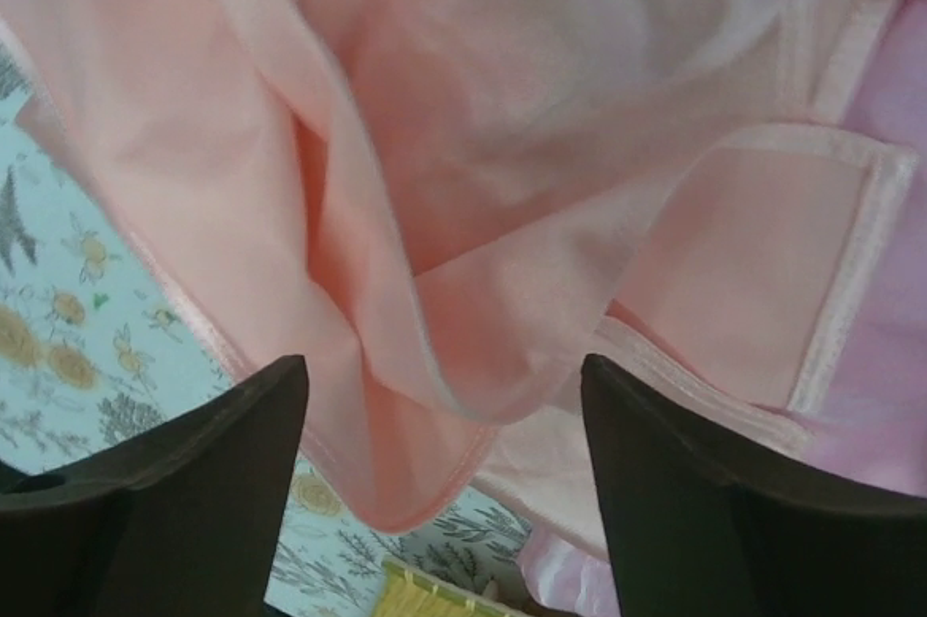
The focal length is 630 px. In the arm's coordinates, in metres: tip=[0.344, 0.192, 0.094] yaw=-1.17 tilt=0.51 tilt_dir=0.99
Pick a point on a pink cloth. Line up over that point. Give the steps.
Pink cloth: at (889, 405)
Going straight down, the gripper lands at: (494, 281)
Gap right in the image ≈ 0.123 m
Gap up in the image ≈ -0.034 m
Image right, in the arm's axes = (cos(yaw), sin(yaw)) = (cos(-1.17), sin(-1.17)) = (0.390, -0.921)
Image up, in the arm's axes = (-sin(yaw), cos(yaw)) = (0.921, 0.390)
Move = gap right * image right + gap up * image up = 0.123 * (0.390, -0.921) + (-0.034) * (0.921, 0.390) = (0.017, -0.127) m
New position = tip + move = (0.344, 0.192) + (0.017, -0.127) = (0.361, 0.065) m
Distance to move = sqrt(0.017^2 + (-0.127)^2) = 0.128 m
Lined up already (within 0.02 m)? 0.128 >= 0.02, so no
